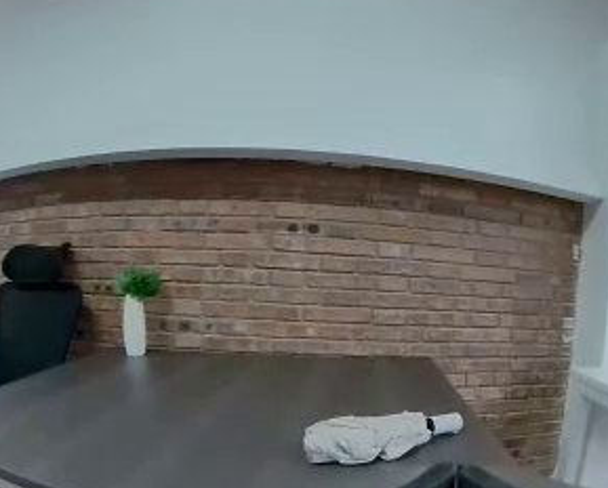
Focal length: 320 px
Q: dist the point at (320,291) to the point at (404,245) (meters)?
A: 0.340 meters
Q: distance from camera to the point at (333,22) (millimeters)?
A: 1128 millimeters
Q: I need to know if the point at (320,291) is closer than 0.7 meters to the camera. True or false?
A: False
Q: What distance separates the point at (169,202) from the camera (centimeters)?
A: 128.9 centimeters
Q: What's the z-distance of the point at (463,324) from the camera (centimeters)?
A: 103.0 centimeters
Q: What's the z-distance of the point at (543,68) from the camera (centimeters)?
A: 96.8 centimeters
